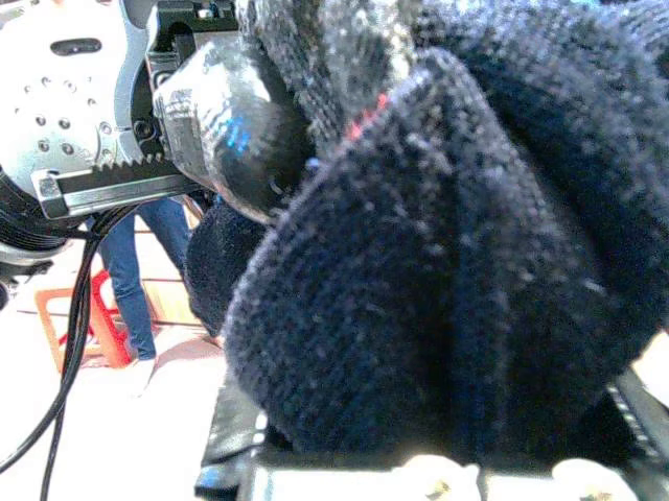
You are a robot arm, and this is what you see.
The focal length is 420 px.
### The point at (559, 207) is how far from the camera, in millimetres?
50 millimetres.

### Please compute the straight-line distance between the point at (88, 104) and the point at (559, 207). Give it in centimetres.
15.9 centimetres.

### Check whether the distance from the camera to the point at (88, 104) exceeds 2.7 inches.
Yep.

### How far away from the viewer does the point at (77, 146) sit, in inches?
6.2 inches.

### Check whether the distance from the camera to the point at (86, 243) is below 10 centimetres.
Nope.

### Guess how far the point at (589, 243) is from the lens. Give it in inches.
2.2 inches.

